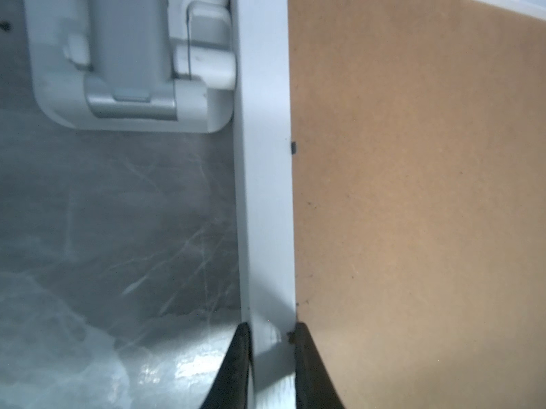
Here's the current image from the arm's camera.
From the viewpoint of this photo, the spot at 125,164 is 9.1 centimetres away.
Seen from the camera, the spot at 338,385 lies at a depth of 12.0 centimetres.
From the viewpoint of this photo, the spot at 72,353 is 9.0 centimetres away.
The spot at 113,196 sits 9.0 centimetres from the camera.
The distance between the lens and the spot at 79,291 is 8.9 centimetres.
